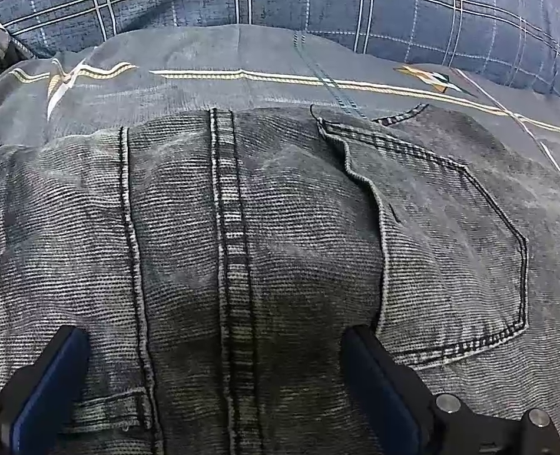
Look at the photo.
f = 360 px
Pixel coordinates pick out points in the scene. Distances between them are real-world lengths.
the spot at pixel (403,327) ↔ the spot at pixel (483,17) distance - 50.8 centimetres
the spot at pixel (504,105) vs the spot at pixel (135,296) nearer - The spot at pixel (135,296)
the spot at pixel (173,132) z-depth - 13.4 centimetres
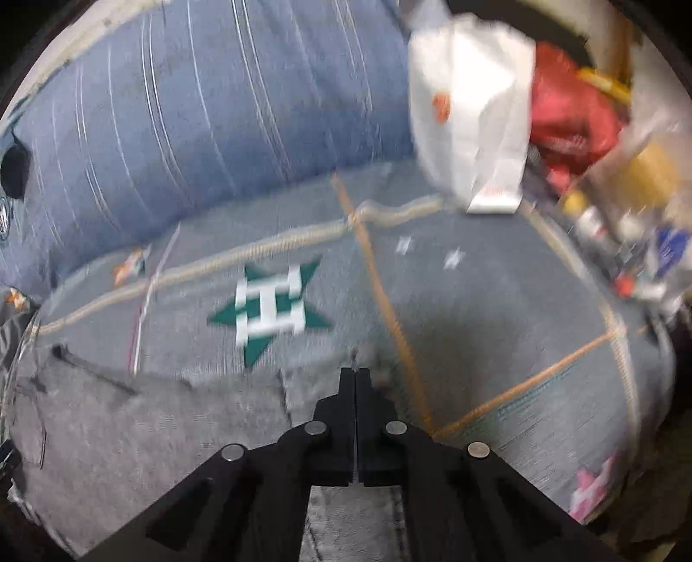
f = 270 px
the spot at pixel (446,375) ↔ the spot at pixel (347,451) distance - 13.1 centimetres
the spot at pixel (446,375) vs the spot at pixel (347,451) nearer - The spot at pixel (347,451)
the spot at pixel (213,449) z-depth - 15.9 centimetres
